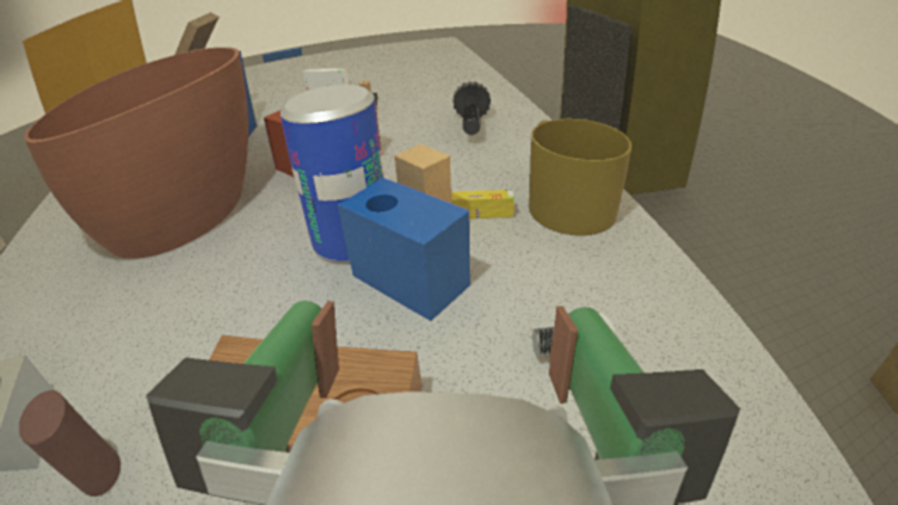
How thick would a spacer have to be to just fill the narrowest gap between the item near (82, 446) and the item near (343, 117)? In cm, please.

21

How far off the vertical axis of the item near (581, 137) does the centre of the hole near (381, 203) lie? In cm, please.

17

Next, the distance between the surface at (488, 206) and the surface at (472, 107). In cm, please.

18

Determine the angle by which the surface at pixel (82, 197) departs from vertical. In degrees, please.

8

